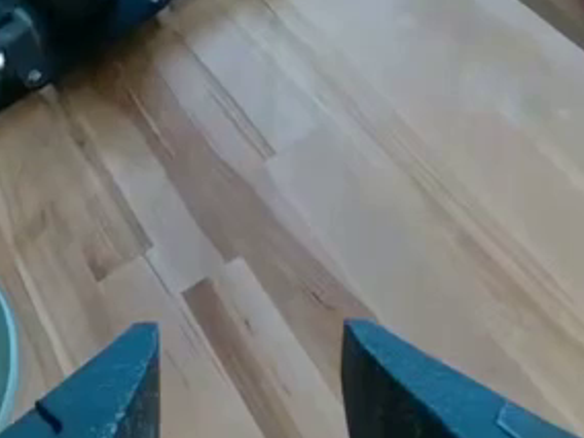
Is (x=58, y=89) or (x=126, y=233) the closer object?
(x=126, y=233)

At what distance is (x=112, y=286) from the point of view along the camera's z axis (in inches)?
16.44

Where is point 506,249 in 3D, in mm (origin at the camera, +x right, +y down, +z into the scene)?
(116, 17, 390)

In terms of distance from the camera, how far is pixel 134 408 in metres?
0.073

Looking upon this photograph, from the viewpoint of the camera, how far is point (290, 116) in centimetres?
45.4

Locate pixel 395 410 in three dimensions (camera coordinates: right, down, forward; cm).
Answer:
(1.2, 2.4, 8.5)

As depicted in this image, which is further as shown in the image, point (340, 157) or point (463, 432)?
point (340, 157)

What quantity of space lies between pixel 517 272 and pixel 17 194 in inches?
13.09

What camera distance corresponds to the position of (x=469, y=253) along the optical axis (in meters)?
0.393

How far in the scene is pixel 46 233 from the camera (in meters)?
0.445

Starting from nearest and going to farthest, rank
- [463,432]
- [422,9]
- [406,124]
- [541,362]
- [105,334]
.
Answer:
[463,432]
[541,362]
[105,334]
[406,124]
[422,9]

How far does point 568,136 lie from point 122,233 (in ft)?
0.911

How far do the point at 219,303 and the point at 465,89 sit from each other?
204 millimetres

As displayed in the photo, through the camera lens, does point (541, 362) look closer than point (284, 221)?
Yes

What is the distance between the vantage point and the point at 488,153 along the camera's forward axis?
1.373ft

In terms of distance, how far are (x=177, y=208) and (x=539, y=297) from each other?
21.9 centimetres

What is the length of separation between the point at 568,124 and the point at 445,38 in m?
0.098

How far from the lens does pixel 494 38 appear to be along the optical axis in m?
0.454

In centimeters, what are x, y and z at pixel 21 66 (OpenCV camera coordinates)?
(-20.6, -11.6, 48.6)

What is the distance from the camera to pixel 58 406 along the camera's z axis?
2.75 inches

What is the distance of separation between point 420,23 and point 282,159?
0.133m

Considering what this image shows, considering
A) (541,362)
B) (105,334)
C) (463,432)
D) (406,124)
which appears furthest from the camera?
(406,124)

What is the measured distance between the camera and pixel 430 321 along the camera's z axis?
378mm
